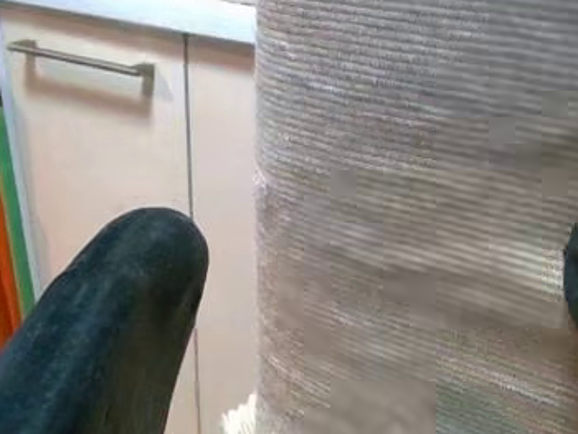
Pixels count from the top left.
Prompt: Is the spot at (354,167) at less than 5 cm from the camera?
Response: No.

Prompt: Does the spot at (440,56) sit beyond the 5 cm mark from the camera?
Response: Yes.

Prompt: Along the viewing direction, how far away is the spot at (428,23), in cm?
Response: Approx. 10.4 cm.

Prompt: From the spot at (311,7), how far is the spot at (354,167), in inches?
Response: Approx. 1.2 in.

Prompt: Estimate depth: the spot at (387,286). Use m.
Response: Approx. 0.128 m.

